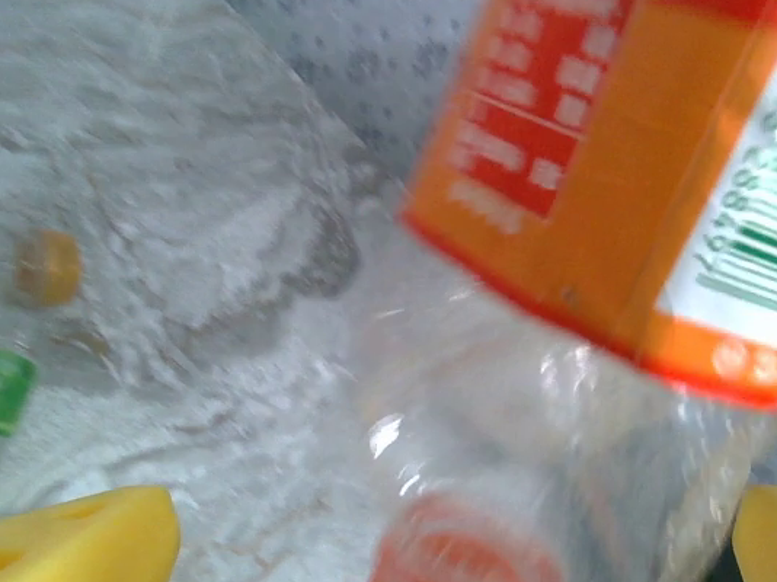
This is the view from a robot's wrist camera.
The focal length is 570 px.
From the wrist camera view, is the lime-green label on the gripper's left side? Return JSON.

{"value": true}

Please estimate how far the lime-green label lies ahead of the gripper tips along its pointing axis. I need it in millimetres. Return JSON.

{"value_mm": 127}

